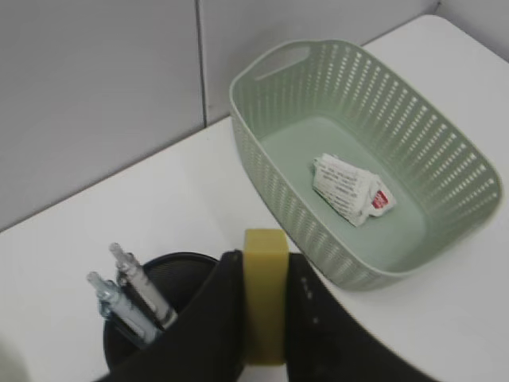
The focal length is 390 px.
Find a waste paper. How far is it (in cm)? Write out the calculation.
Pixel: (351, 189)
Endpoints: (320, 156), (379, 215)
Size in pixels = sqrt((379 - 320)**2 + (215 - 156)**2) = 83 px
Physical size ~ 7.9 cm
Depth = focal length * physical size / size in pixels = 390 * 7.9 / 83 = 37.1 cm
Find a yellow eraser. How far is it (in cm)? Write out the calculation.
Pixel: (264, 295)
Endpoints: (266, 229), (266, 365)
Size in pixels = 365 - 229 = 136 px
Physical size ~ 3.7 cm
Depth = focal length * physical size / size in pixels = 390 * 3.7 / 136 = 10.6 cm
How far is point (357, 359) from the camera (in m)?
0.067
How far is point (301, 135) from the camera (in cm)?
42.1
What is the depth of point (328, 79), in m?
0.401
